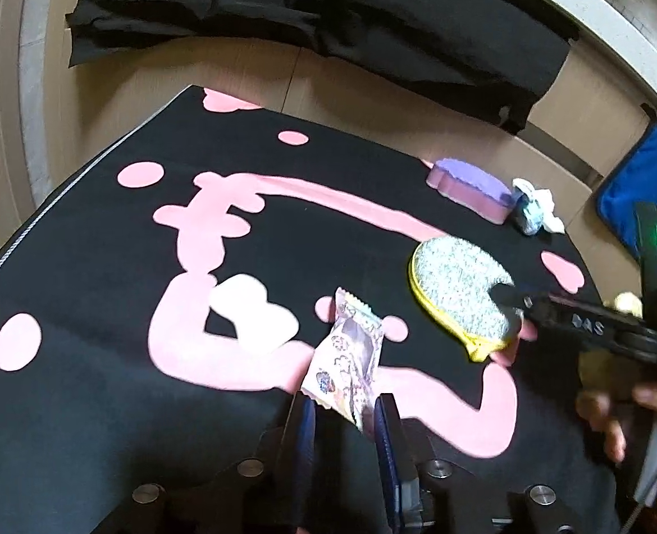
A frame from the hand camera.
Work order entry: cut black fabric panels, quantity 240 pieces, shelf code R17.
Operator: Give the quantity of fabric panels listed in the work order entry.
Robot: The work order lists 240 pieces.
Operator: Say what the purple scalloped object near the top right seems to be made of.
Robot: It seems to be made of sponge or foam.
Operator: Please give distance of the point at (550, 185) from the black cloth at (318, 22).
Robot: 0.362 m
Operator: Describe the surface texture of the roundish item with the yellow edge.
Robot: Speckled and glittery
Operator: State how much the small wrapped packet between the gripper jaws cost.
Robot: The photo can't tell what the packet cost.
